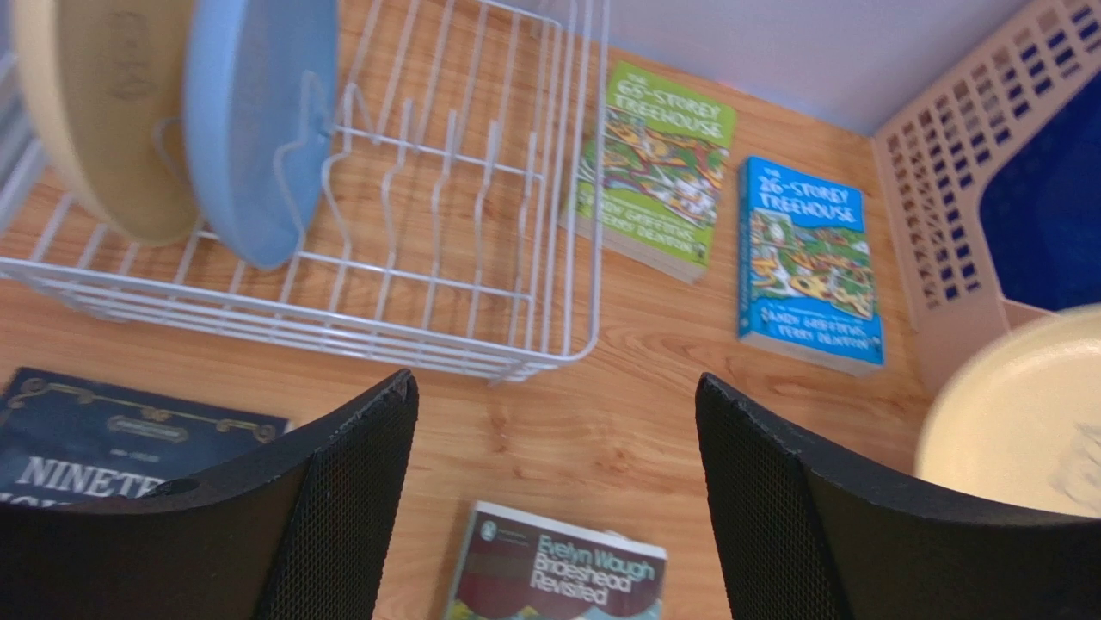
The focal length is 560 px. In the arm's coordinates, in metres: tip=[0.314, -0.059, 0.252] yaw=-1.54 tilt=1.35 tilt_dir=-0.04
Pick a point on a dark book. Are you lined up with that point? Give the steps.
Dark book: pixel (548, 569)
Going straight down, the gripper lands at: (439, 505)
Offset right in the image ≈ 0.067 m
Offset up in the image ≈ -0.037 m
Image right, in the arm's axes = (cos(yaw), sin(yaw)) = (cos(-1.54), sin(-1.54)) = (0.031, -1.000)
Image up, in the arm's axes = (-sin(yaw), cos(yaw)) = (1.000, 0.031)
Move = offset right × image right + offset up × image up = 0.067 × (0.031, -1.000) + (-0.037) × (1.000, 0.031) = (-0.035, -0.068) m
New position = tip + move = (0.314, -0.059) + (-0.035, -0.068) = (0.279, -0.127) m
Distance to move = √((-0.035)² + (-0.068)²) = 0.076 m
Lined up (within 0.02 m)? 0.076 ≥ 0.02, so no
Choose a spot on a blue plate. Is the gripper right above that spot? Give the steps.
Blue plate: pixel (277, 57)
Going straight down, the gripper lands at: (439, 505)
Offset right in the image ≈ -0.126 m
Offset up in the image ≈ 0.208 m
Image right, in the arm's axes = (cos(yaw), sin(yaw)) = (cos(-1.54), sin(-1.54)) = (0.031, -1.000)
Image up, in the arm's axes = (-sin(yaw), cos(yaw)) = (1.000, 0.031)
Move = offset right × image right + offset up × image up = -0.126 × (0.031, -1.000) + 0.208 × (1.000, 0.031) = (0.204, 0.132) m
New position = tip + move = (0.314, -0.059) + (0.204, 0.132) = (0.518, 0.073) m
Distance to move = √(0.204² + 0.132²) = 0.243 m
Lined up (within 0.02 m)? 0.243 ≥ 0.02, so no
